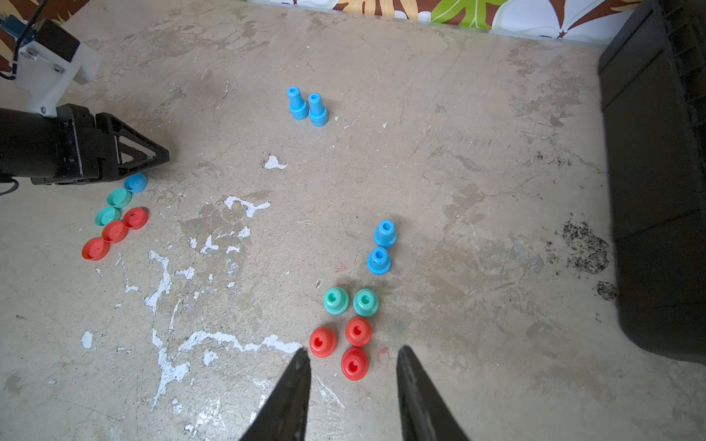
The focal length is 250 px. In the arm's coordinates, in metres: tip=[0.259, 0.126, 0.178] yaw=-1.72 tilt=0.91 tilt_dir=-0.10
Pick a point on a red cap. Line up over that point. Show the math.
Red cap: pixel (322, 342)
Going straight down, the gripper lands at: (362, 353)
Error right in the picture ≈ -0.037 m
Error up in the picture ≈ 0.008 m
Picture right, in the arm's axes = (cos(yaw), sin(yaw)) = (cos(-1.72), sin(-1.72)) = (-0.149, -0.989)
Picture up, in the arm's axes = (-sin(yaw), cos(yaw)) = (0.989, -0.149)
Move = error right * picture right + error up * picture up = -0.037 * (-0.149, -0.989) + 0.008 * (0.989, -0.149) = (0.013, 0.035) m
Target = tip + move = (0.259, 0.126) + (0.013, 0.035) = (0.272, 0.161) m
Distance to move = sqrt(0.013^2 + 0.035^2) = 0.037 m
Lined up already (within 0.02 m)? 0.037 >= 0.02, so no
